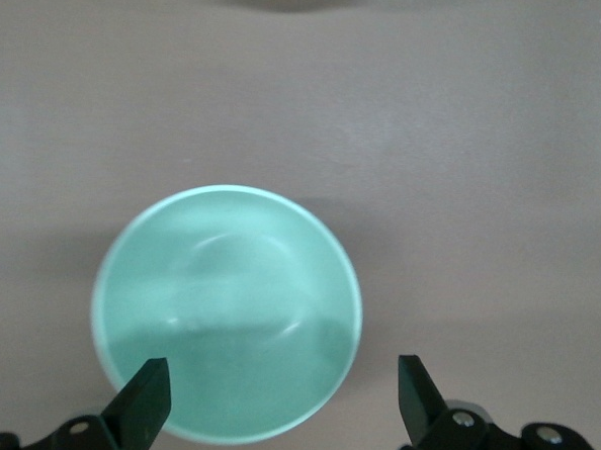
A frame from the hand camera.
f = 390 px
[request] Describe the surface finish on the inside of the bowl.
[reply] Smooth and glossy
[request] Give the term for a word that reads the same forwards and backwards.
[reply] Palindrome
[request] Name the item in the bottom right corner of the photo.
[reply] A black gripper finger
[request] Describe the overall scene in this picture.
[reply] A round, shiny mint-green bowl sits on a plain greyish surface. Two dark gripper fingers reach in from the lower corners, and the view is slightly blurry.
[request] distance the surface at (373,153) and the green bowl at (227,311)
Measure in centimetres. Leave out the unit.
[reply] 12.9
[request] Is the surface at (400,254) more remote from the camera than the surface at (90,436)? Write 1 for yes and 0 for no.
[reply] 1
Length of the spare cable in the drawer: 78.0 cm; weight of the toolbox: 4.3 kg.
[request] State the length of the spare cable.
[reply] 78.0 cm
